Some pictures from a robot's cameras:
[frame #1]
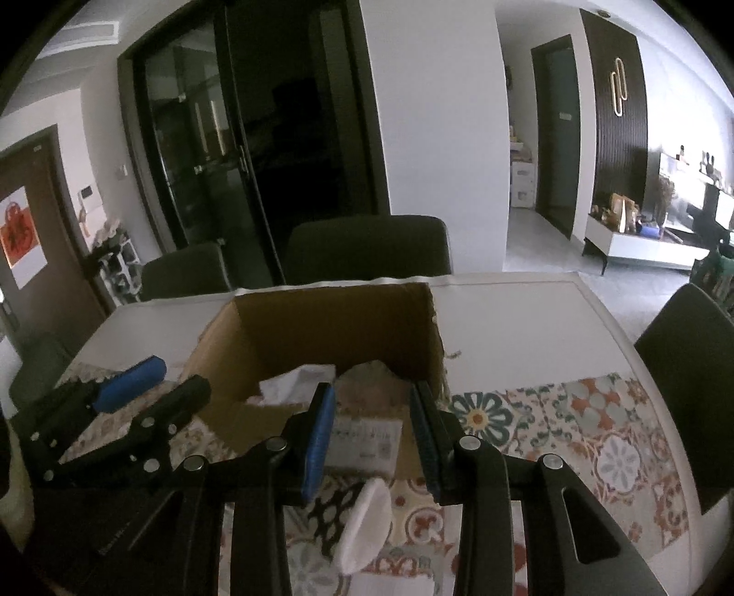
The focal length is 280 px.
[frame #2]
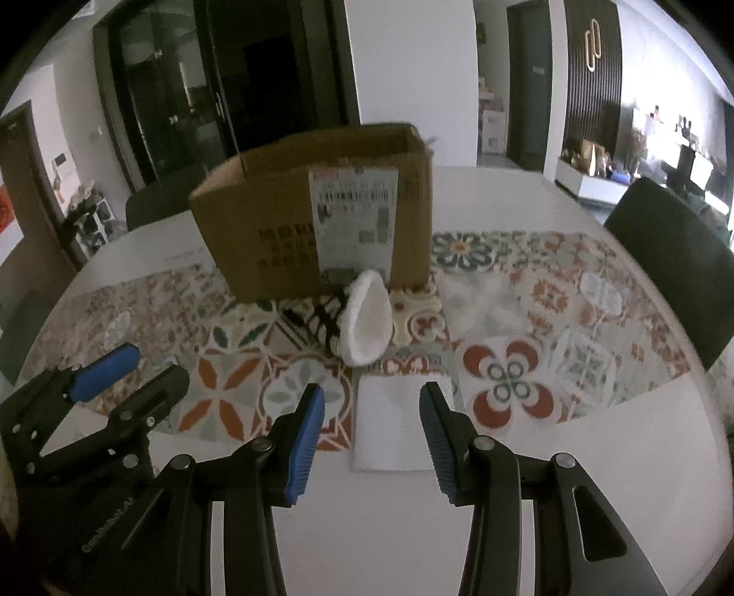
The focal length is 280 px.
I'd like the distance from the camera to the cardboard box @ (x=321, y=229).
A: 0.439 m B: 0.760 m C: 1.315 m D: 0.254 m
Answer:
D
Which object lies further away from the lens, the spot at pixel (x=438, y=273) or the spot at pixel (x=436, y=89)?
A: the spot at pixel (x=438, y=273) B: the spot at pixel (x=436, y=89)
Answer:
B
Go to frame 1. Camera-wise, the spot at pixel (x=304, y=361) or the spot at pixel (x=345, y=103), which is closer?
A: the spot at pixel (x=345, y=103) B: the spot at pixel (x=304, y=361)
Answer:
B
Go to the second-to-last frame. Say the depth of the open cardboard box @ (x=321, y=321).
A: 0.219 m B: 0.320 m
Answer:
B
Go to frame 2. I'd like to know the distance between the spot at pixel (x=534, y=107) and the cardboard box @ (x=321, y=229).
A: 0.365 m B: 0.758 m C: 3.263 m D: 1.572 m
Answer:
C
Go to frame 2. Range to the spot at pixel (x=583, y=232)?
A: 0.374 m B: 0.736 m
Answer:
A
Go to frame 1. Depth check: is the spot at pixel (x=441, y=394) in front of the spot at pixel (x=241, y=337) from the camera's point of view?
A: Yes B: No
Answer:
A
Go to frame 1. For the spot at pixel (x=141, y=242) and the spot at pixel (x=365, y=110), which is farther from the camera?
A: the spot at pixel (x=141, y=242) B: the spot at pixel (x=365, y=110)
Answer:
A
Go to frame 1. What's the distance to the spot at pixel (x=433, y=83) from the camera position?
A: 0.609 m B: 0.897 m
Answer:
B
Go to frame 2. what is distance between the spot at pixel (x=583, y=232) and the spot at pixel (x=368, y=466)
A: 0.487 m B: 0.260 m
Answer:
A
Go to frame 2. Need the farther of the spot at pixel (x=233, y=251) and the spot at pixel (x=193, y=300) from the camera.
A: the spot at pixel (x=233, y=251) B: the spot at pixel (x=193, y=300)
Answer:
B
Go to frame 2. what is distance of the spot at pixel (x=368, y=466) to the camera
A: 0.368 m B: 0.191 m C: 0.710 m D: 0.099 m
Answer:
B
